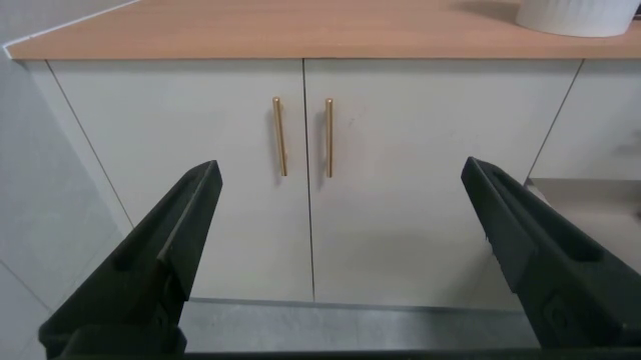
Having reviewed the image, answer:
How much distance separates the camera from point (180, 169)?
61.7 cm

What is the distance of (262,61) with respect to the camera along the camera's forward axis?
481 mm

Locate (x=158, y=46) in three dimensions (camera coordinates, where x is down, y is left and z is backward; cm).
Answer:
(-20.1, 23.4, -47.2)

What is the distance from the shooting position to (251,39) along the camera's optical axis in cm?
48.6

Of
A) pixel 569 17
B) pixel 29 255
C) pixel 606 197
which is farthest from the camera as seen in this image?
pixel 606 197

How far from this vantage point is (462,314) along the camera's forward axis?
0.961m

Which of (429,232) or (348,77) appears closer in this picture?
(348,77)

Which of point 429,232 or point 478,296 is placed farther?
point 478,296

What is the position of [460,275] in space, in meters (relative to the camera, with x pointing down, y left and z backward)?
(0.221, -0.340, -0.787)

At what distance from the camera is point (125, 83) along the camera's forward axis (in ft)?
1.685

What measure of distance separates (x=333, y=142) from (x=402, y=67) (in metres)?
0.165

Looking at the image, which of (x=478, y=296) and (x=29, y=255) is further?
(x=478, y=296)

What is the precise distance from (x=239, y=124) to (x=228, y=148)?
56 millimetres

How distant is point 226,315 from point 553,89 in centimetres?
95.4

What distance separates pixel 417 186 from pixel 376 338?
52.2cm

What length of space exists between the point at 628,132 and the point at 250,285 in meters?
0.829

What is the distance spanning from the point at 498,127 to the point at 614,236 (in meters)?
0.398

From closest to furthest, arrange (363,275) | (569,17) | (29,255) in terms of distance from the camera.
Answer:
(569,17), (29,255), (363,275)

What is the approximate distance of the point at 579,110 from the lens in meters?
0.508

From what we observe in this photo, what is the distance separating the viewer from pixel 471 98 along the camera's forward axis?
50.3 centimetres

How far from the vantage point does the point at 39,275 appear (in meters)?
0.556

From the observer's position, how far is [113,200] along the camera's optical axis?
0.679m

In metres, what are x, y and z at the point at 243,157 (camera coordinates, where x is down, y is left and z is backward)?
(-0.048, 0.137, -0.593)
